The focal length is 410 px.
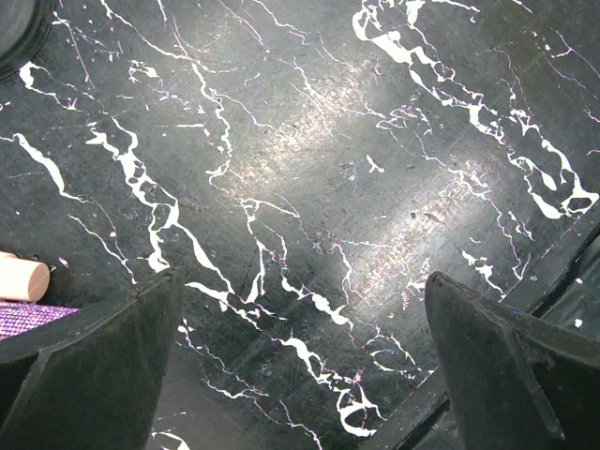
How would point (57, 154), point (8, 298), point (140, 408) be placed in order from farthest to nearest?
point (57, 154) > point (8, 298) > point (140, 408)

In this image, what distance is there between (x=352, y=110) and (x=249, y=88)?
0.237 feet

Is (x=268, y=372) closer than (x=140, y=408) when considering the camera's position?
No

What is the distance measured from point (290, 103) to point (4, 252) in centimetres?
20.7

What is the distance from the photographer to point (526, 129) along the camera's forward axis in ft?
0.933

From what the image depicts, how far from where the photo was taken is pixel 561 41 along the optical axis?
28.7 centimetres

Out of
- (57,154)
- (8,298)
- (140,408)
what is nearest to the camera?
(140,408)

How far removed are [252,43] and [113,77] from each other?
3.79 inches

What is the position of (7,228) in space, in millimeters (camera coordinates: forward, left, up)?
(271, 194, -2)

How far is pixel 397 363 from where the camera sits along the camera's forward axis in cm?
27.8

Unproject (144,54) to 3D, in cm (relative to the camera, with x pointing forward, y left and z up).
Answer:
(27.6, 10.5, 11.5)

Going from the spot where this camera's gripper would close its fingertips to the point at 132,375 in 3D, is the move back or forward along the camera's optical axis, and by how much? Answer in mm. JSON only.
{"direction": "back", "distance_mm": 42}

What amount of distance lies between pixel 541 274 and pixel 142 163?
11.44 inches

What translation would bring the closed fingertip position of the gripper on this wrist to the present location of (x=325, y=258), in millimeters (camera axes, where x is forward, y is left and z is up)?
(129, -17, -4)

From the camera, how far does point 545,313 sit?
0.287 metres

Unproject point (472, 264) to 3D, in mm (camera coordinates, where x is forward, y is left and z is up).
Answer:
(282, -121, -28)

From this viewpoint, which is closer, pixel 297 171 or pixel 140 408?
pixel 140 408

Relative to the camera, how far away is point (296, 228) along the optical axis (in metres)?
0.278

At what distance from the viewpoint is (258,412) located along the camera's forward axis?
275 millimetres

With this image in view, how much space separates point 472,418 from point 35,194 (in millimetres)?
287

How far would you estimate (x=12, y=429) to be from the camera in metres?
0.065

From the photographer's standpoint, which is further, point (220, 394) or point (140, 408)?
point (220, 394)

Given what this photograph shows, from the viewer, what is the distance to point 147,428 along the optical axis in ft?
0.390

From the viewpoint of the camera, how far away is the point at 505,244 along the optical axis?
283 millimetres

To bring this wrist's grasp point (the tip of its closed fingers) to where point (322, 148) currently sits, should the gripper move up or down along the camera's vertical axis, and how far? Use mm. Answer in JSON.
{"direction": "up", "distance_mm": 72}

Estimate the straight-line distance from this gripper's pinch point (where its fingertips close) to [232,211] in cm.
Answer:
13.8

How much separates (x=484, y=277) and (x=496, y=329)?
20.8 cm
